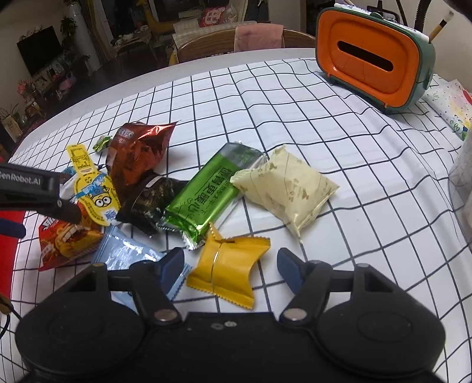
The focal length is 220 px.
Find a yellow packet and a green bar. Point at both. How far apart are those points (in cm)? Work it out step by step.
Yellow packet: at (230, 268), depth ~ 15.1 cm
Green bar: at (206, 194), depth ~ 19.3 cm
Offset across the image ~ 5.8 cm
Depth offset = 19.3 - 15.1 = 4.2 cm
Distance = sqrt(offset across the image**2 + depth offset**2) = sqrt(5.8**2 + 4.2**2) = 7.2 cm
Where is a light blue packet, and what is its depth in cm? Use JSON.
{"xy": [126, 253], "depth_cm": 16.8}
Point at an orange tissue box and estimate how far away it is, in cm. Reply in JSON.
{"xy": [371, 56], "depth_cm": 21.8}
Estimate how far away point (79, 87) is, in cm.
268.8
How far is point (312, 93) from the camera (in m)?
0.303
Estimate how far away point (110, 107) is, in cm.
37.8
